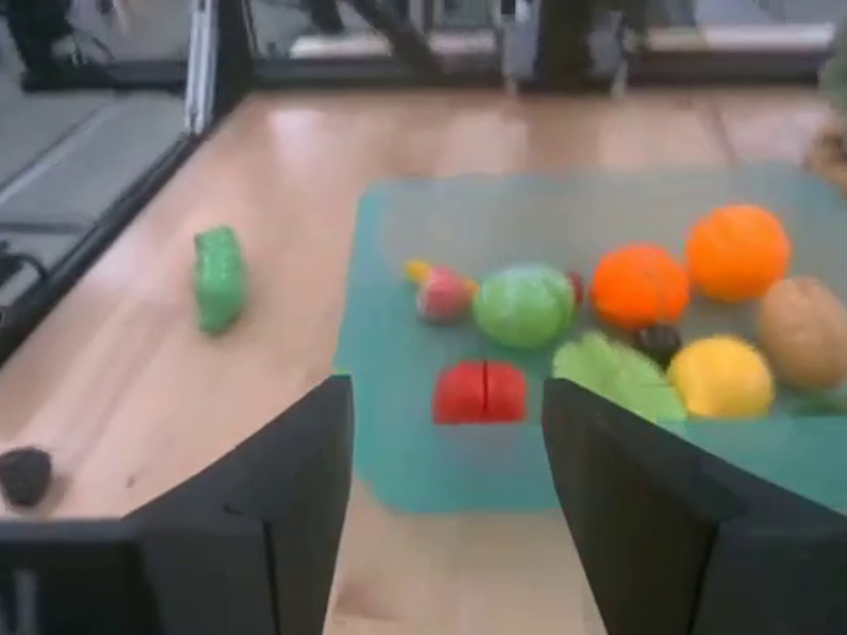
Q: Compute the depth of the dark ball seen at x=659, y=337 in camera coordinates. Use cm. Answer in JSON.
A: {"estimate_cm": 29.3}
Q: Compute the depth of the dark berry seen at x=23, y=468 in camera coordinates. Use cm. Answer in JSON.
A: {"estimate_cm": 25.8}
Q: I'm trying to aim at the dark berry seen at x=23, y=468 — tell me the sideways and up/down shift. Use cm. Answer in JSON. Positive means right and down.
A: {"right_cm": -18.3, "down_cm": 10.1}
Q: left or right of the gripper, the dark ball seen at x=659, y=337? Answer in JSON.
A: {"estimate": "right"}
